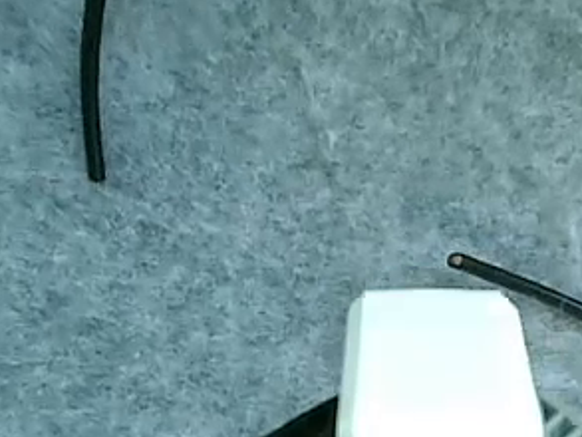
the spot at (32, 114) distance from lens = 20.1 cm
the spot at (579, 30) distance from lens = 19.8 cm
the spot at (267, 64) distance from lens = 19.9 cm
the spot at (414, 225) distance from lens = 20.4 cm
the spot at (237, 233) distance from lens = 20.5 cm
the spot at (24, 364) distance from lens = 21.0 cm
